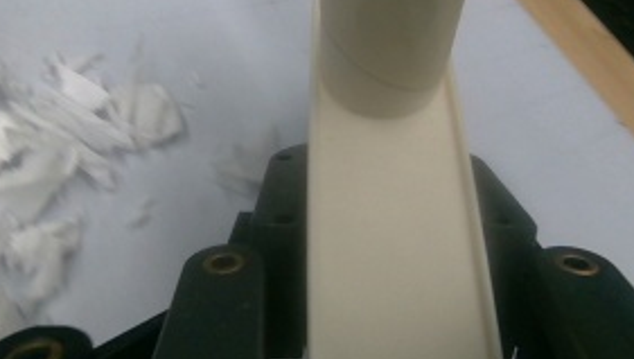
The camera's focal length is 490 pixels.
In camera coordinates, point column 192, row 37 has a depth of 20.0 centimeters.
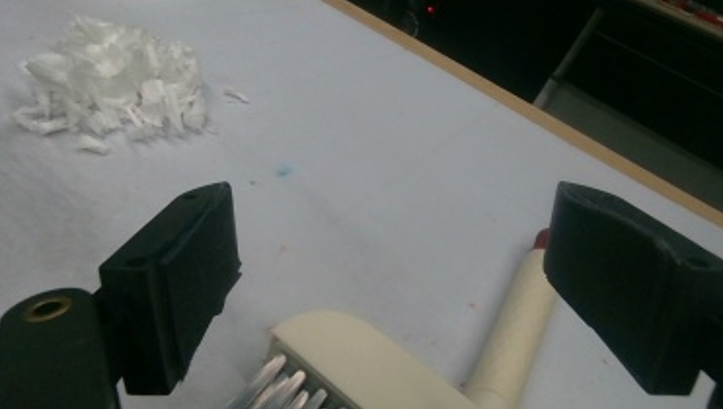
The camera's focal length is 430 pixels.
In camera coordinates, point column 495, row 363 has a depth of 18.8 centimeters.
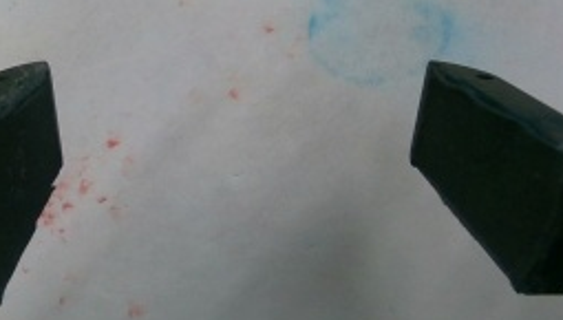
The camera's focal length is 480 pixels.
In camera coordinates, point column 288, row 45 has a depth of 16.7 centimeters.
